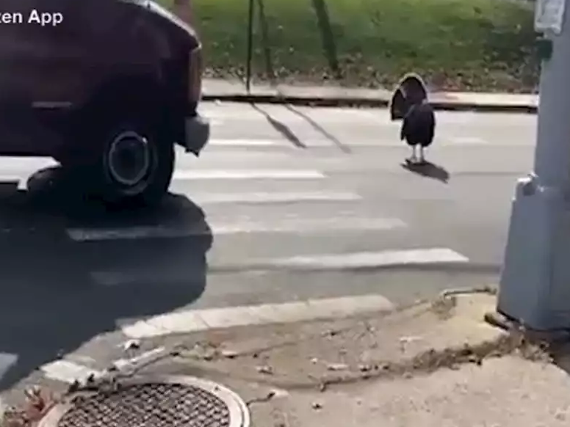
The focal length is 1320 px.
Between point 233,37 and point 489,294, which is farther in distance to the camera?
point 233,37

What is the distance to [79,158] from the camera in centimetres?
990

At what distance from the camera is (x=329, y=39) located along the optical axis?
26467 millimetres

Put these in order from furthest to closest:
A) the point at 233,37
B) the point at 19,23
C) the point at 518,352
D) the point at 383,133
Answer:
the point at 233,37, the point at 383,133, the point at 19,23, the point at 518,352

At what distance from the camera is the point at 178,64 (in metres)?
9.89

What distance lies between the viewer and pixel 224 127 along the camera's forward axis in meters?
16.6

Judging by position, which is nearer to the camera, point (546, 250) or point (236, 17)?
point (546, 250)

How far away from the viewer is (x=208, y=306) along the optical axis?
7.45 metres

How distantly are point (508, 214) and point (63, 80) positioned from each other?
12.5ft

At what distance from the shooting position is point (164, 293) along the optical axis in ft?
25.1

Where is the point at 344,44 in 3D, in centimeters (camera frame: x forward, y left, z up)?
(2636, -119, 337)

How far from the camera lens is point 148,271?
818 cm

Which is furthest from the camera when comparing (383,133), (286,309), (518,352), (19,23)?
(383,133)

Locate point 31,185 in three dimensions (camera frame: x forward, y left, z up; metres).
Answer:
(10.66, 2.02, 0.23)

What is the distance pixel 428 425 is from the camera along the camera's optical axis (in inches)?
206

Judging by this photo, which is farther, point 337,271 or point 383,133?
point 383,133

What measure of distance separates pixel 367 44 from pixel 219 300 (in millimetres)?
19509

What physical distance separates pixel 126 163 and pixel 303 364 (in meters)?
4.24

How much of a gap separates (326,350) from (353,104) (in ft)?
52.5

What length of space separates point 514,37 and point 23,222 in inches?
815

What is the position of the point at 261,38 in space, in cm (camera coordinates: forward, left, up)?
(2561, 44, 338)

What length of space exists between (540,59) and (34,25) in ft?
14.5

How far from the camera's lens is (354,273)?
8486mm
